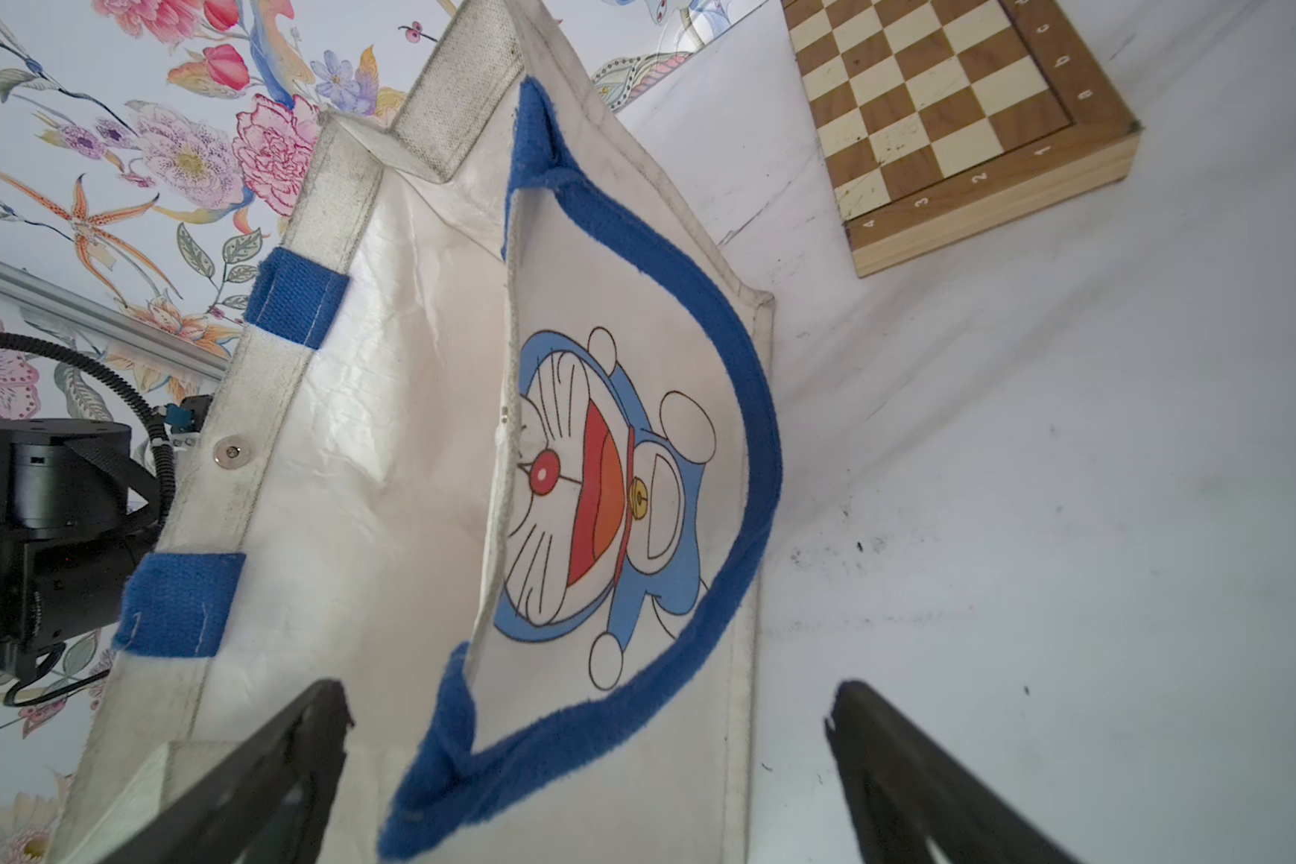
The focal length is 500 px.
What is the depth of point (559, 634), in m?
0.21
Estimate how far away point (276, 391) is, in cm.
25.0
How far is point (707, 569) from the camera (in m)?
0.28
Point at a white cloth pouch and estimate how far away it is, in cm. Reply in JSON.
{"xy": [431, 343], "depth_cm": 28.9}
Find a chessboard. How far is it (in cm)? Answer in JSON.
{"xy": [972, 116], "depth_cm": 27.1}
